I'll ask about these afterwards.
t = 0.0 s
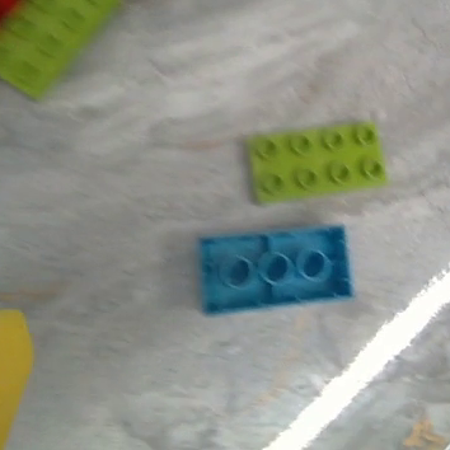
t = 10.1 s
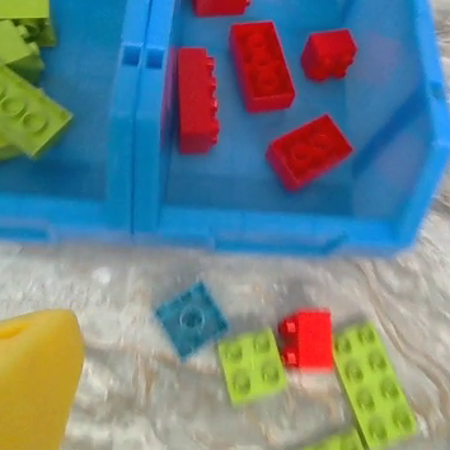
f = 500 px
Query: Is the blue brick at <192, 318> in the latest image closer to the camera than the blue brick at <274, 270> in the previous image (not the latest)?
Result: No
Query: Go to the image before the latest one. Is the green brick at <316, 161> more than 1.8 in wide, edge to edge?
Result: No
